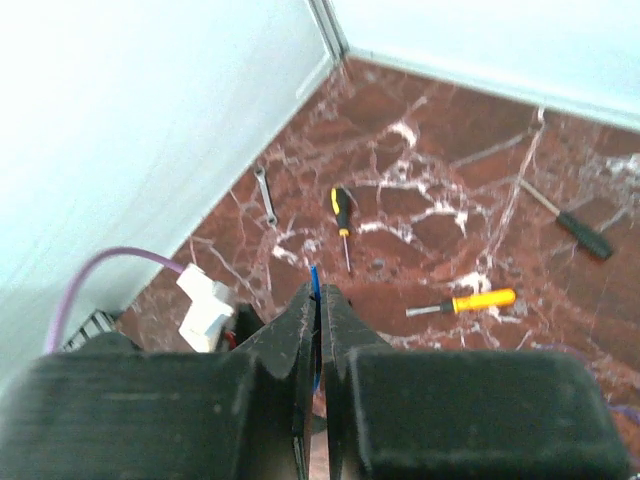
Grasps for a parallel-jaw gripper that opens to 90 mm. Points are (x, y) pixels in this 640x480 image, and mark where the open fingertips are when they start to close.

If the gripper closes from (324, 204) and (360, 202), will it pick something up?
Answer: Yes

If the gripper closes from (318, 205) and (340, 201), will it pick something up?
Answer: No

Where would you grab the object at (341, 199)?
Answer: [[330, 216], [355, 211]]

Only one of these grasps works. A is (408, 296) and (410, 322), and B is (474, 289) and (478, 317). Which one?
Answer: B

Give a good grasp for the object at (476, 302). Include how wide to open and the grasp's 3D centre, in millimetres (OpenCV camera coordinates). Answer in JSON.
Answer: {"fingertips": [[456, 293], [463, 321]], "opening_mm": 37, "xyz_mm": [173, 81, 494]}

